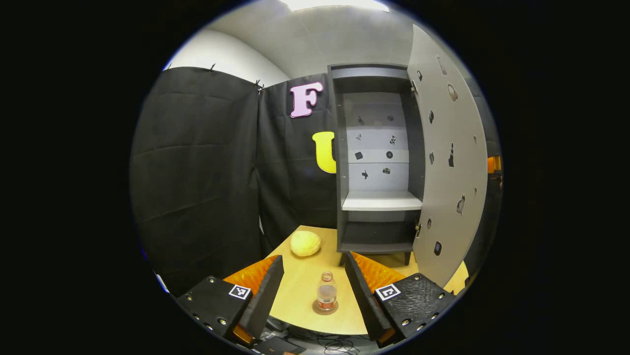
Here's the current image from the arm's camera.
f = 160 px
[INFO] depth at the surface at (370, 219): 836 millimetres.
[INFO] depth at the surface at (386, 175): 780 millimetres.
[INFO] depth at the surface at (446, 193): 300 millimetres.
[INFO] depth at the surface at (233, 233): 1111 millimetres.
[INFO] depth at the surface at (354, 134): 804 millimetres.
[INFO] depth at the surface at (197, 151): 858 millimetres.
